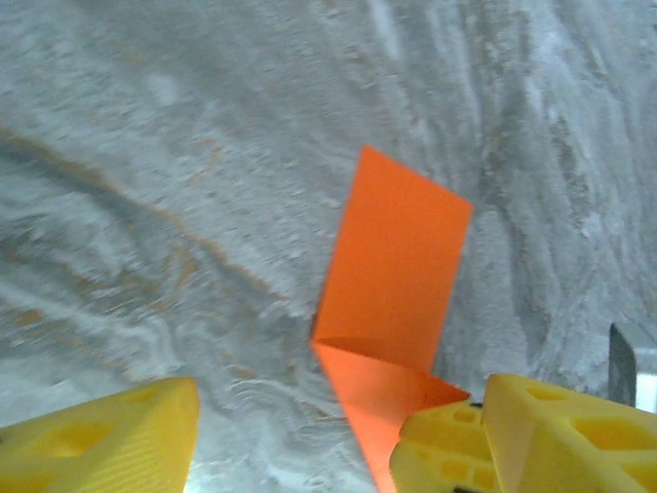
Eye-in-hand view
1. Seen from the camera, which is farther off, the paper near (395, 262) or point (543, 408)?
paper near (395, 262)
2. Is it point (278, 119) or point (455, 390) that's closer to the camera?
point (278, 119)
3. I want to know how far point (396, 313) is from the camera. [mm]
229
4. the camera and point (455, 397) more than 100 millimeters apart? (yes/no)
yes
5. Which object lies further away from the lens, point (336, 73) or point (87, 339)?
point (336, 73)
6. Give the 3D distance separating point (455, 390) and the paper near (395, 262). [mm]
88
